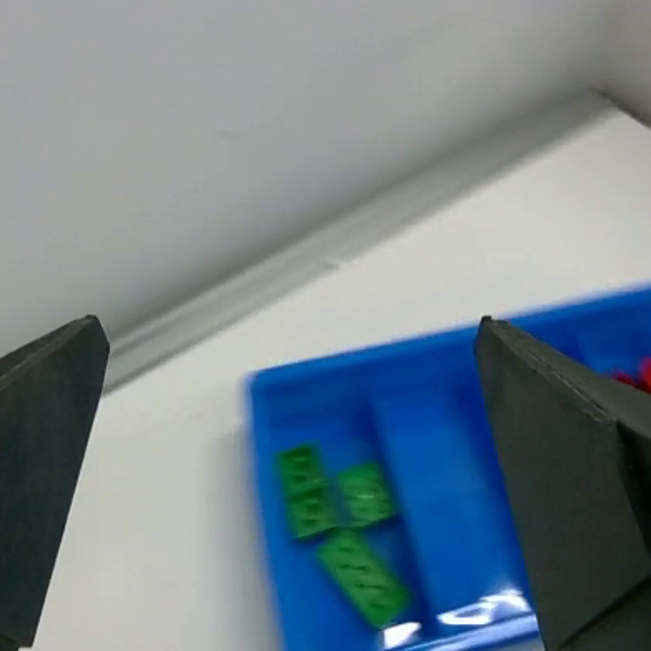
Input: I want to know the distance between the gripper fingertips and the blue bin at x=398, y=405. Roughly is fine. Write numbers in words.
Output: forty centimetres
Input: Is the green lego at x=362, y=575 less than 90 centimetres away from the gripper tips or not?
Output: yes
